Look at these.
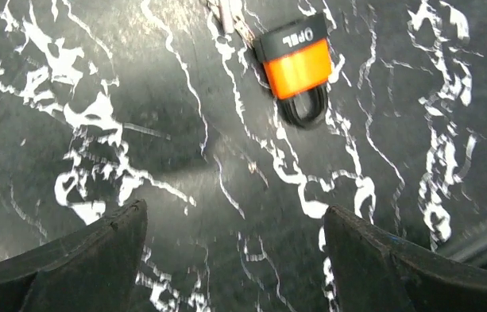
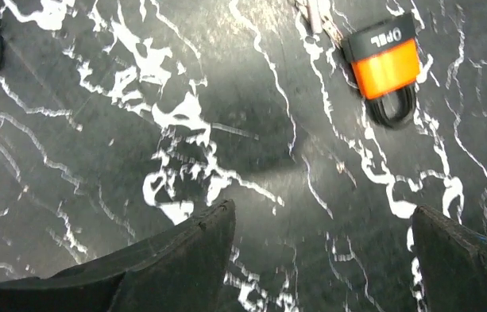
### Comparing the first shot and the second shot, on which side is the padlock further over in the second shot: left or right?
right

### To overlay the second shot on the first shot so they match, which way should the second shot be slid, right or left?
left

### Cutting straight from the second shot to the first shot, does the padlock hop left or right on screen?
left

